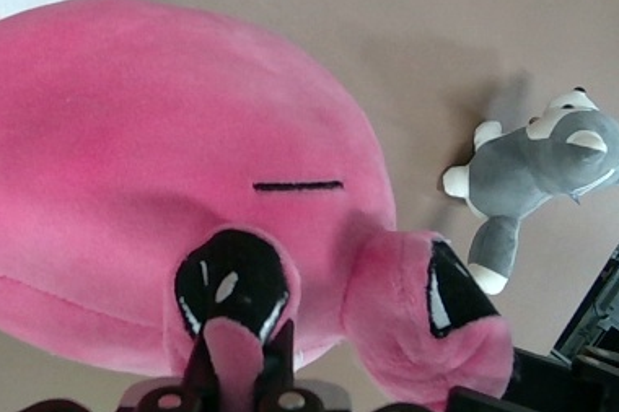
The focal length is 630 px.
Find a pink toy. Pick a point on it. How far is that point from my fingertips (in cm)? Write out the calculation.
Where the fingertips would meet: at (245, 379), depth ≈ 16.4 cm
Pink toy: at (126, 175), depth ≈ 17.3 cm
Ahead = object depth - fingertip depth = 17.3 - 16.4 = 0.9 cm
Right of the fingertips ≈ -3.3 cm
Down from the fingertips ≈ -5.3 cm
Distance = √(ahead² + right² + down²) = √(0.9² + (-3.3)² + (-5.3)²) = 6.3 cm
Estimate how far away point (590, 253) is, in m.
1.10
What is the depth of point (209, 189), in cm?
17.5
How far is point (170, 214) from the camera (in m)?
0.17
